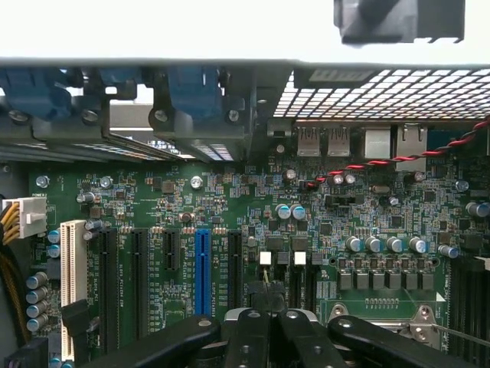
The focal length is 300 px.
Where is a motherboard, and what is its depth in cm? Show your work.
Position in the image: (167, 243)
Endpoints: (32, 261), (470, 249)
Size in the image = sqrt((470 - 32)^2 + (261 - 249)^2) = 438 px
Actual size ≈ 28.6 cm
Depth = focal length * actual size / size in the image = 300 * 28.6 / 438 = 19.6 cm
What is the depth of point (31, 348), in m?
0.186
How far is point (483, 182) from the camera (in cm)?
19.5
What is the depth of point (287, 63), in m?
0.046
